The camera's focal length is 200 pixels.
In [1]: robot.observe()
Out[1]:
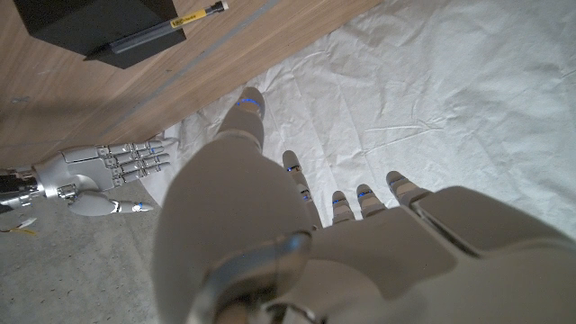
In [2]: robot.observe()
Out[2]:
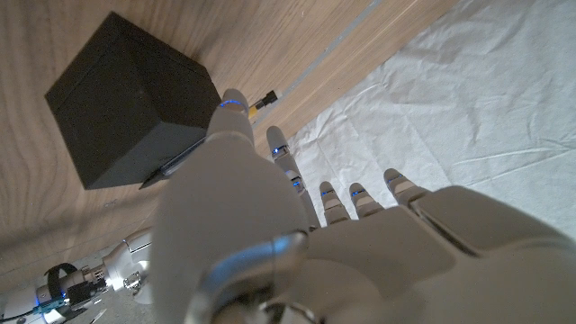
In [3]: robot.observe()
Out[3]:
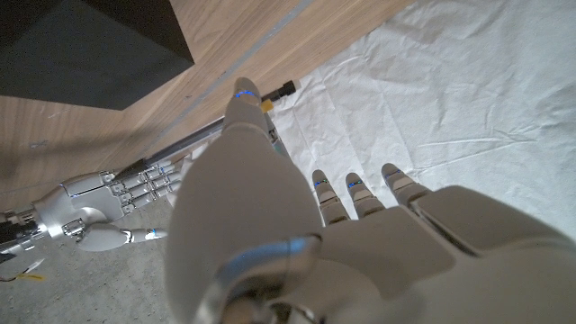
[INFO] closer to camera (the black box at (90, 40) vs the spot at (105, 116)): the black box at (90, 40)
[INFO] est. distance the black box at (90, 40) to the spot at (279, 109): 0.533m
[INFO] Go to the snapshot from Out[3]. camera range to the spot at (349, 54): 0.503m
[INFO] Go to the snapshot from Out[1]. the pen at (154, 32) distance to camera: 0.193m
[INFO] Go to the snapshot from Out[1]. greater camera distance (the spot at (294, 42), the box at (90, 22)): the spot at (294, 42)
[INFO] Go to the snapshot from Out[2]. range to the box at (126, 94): 0.126m
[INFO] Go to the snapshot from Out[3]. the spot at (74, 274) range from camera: 0.626m
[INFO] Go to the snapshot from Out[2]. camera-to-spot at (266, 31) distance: 0.209m
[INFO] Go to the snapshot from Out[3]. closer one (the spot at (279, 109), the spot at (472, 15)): the spot at (472, 15)
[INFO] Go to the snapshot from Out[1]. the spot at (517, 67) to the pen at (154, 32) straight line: 0.684m
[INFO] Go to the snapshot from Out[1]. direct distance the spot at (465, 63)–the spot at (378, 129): 0.224m
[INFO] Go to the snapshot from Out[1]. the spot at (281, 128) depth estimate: 0.681m
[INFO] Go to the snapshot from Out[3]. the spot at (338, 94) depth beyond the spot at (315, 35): 0.157m
